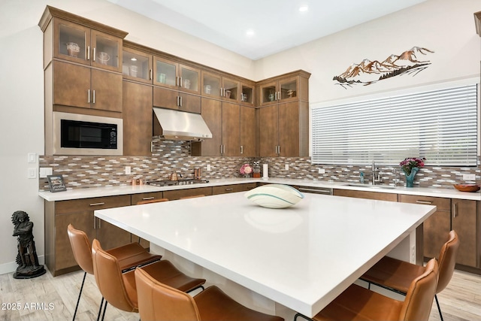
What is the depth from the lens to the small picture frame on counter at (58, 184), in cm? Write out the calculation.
Edge pixels: (48, 183), (65, 183)
True size across the view ~ 19.4 cm
Size in the image = 65 - 48 = 17 px
Focal length ~ 280 px
Distance from the camera = focal length * true size / size in the image = 280 * 19.4 / 17 = 319.5 cm
